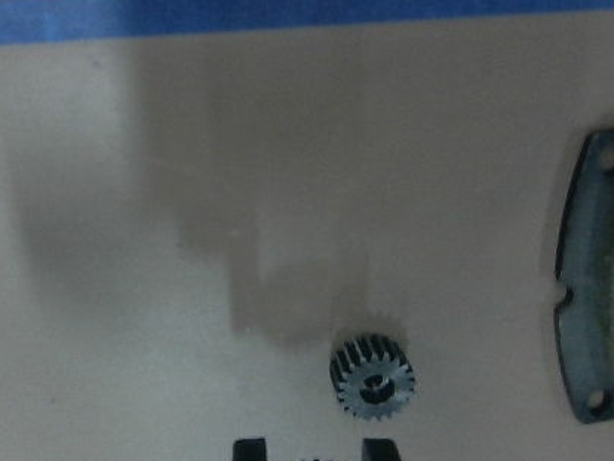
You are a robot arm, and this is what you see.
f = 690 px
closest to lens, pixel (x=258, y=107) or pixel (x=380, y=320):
Pixel (x=258, y=107).
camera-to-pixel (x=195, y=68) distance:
0.16m.
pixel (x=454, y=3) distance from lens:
0.16m.
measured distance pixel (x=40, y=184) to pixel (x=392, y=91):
0.09m.
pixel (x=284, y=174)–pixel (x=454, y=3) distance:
0.06m.
